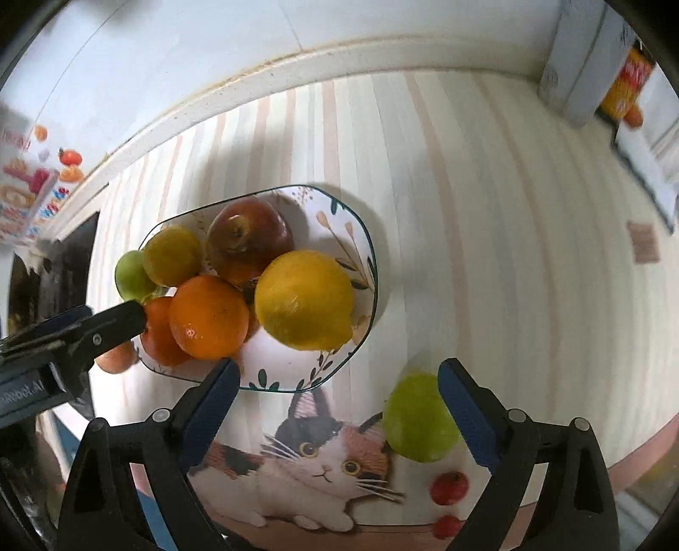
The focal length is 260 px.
If a person looks straight into the lens, is the green apple near [420, 418] on their right side relative to the red-brown apple near [251, 240]?
No.
To line the green apple near [420, 418] up vertically with the big yellow citrus near [306, 299] in the picture, must the green apple near [420, 418] slide to the left?
Yes.
Which is safer from a crop that removes the top part of the photo, the green apple near [420, 418] or the big yellow citrus near [306, 299]?
The green apple.
